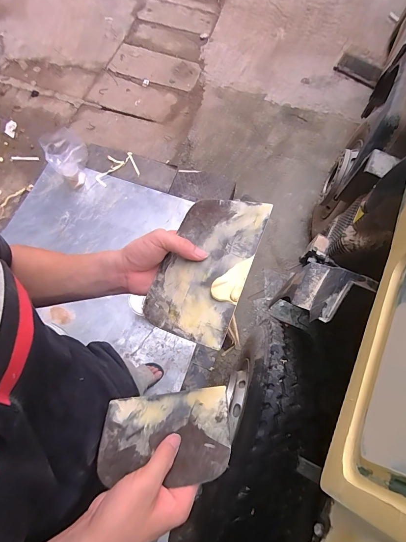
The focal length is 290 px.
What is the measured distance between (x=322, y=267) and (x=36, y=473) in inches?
42.59

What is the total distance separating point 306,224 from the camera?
2.396 metres

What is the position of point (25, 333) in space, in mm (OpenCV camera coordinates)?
(-163, 58, 270)

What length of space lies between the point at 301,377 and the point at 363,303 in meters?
0.706

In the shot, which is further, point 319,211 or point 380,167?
point 319,211

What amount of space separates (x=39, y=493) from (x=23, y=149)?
2.784m

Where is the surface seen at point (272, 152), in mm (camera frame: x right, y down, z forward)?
(635, -1083, 2625)

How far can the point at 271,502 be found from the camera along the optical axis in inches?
39.04

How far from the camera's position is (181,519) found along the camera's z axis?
288 mm

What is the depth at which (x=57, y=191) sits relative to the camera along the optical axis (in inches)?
62.54

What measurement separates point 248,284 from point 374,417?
1.799 metres

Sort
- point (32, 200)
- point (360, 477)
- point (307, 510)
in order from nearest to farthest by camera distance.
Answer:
point (360, 477) → point (307, 510) → point (32, 200)

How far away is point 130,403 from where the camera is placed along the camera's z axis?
38.9 centimetres

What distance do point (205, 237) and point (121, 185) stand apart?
1.388 m

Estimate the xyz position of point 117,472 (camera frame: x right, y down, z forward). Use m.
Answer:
(-0.095, 0.223, 0.328)

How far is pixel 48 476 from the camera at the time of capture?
286 mm

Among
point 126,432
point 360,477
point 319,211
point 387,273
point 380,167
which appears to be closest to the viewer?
point 126,432

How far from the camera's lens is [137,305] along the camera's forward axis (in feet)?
4.159

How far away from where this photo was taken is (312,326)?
2050 millimetres

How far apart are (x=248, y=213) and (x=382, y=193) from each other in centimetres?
85.2

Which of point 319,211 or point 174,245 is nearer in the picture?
point 174,245

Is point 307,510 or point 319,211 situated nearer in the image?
point 307,510

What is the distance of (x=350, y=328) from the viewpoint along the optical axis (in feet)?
5.704
